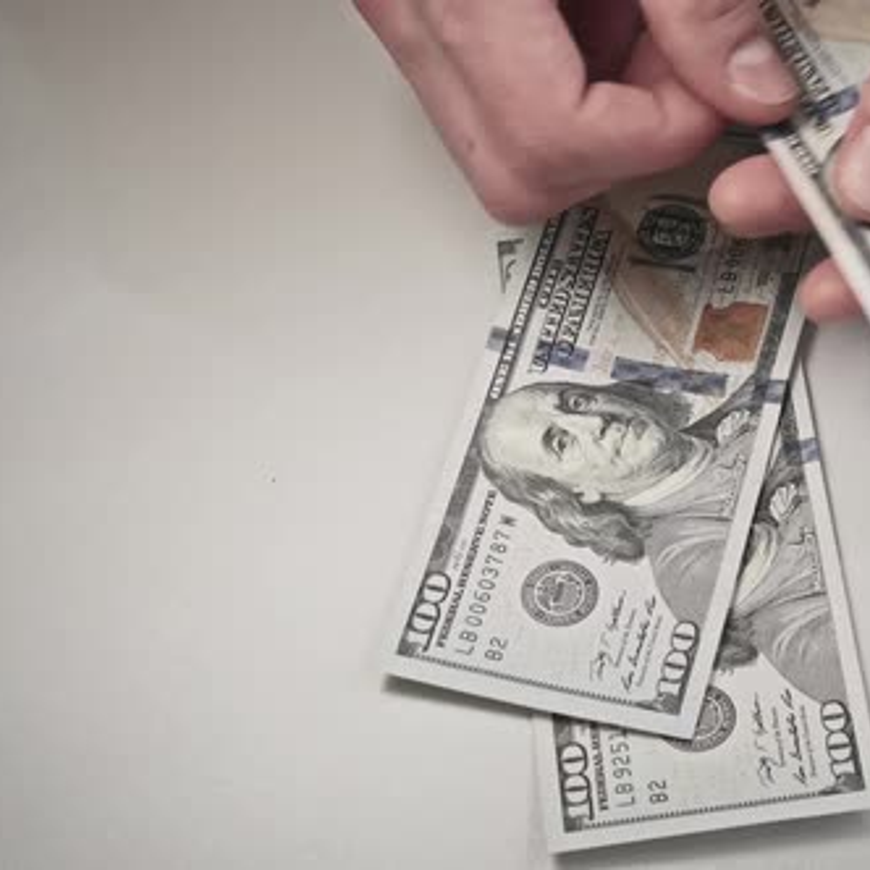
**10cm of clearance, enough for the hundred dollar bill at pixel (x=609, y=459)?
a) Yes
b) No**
a)

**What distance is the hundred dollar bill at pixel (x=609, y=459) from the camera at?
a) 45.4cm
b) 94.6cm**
a)

